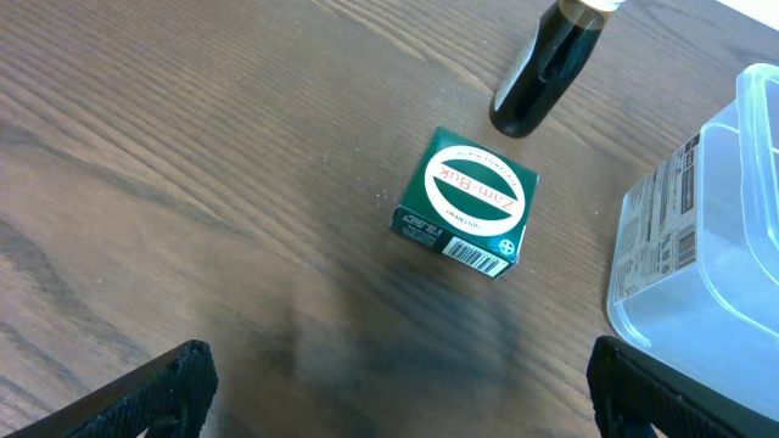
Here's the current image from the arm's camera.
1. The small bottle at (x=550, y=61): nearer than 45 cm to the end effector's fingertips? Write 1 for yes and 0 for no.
1
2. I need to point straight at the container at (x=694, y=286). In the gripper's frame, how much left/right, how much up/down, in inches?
4.8 in right and 0.8 in down
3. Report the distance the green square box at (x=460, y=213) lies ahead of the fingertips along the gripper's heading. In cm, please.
10.9 cm
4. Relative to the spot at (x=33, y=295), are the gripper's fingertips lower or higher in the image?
lower
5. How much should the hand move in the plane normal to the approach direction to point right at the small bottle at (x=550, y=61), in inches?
3.5 in right and 2.2 in up
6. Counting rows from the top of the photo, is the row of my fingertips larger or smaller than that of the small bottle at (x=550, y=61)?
larger
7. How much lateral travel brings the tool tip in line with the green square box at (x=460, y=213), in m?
0.035 m right
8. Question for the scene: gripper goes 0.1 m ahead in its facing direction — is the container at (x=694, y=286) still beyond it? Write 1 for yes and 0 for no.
0
